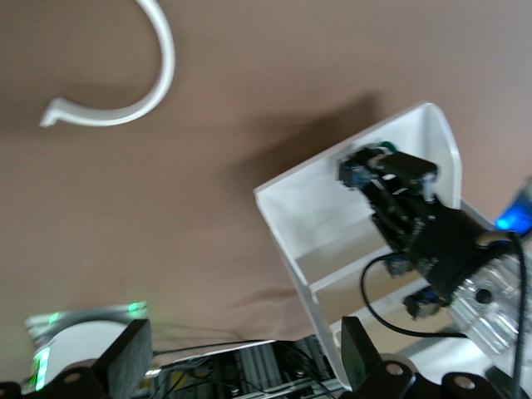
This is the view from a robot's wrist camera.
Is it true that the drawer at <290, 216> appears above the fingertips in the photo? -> yes
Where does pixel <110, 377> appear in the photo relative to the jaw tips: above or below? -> below
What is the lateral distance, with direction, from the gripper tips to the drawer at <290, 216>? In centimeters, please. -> right: 4.2 cm
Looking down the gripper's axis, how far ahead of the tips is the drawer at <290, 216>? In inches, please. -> approximately 12.1 in
